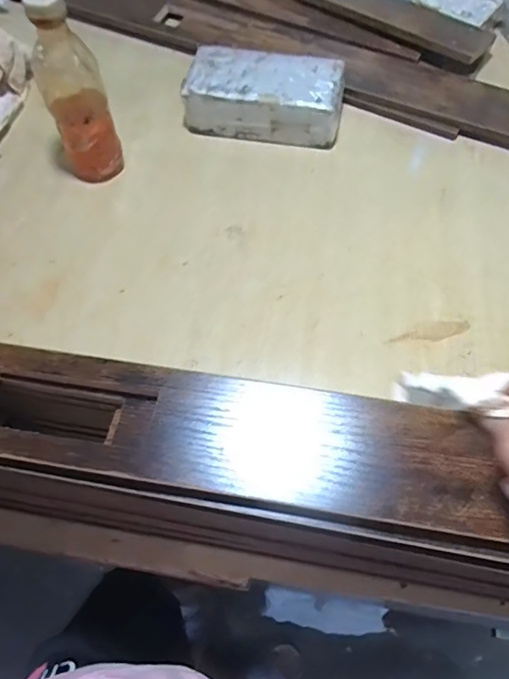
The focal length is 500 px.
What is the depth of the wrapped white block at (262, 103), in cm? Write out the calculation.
Opposite edges: (181, 87), (342, 105)
True size ~ 21.9 cm
Apparent size = sqrt((342 - 181)**2 + (105 - 87)**2) = 162 px
Depth = focal length * true size / apparent size = 500 * 21.9 / 162 = 67.6 cm
